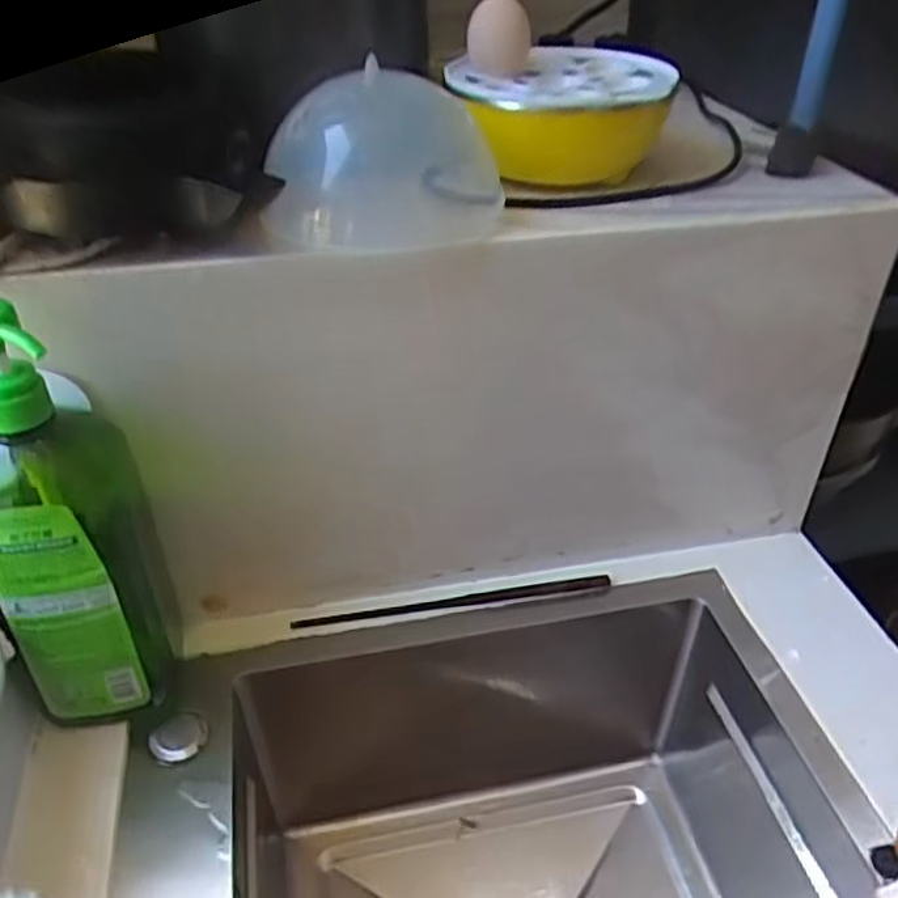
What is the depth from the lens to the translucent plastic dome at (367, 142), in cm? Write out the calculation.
Edge pixels: (264, 165), (497, 167)
Real size across the line of sight ~ 13.7 cm
Size in the image = sqrt((497 - 264)**2 + (167 - 165)**2) = 233 px
Focal length ~ 810 px
Distance from the camera = focal length * real size / size in the image = 810 * 13.7 / 233 = 47.6 cm
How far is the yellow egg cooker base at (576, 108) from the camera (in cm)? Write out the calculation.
Edge pixels: (443, 80), (680, 80)
Real size across the line of sight ~ 16.7 cm
Size in the image = 680 - 443 = 237 px
Distance from the camera = focal length * real size / size in the image = 810 * 16.7 / 237 = 57.1 cm
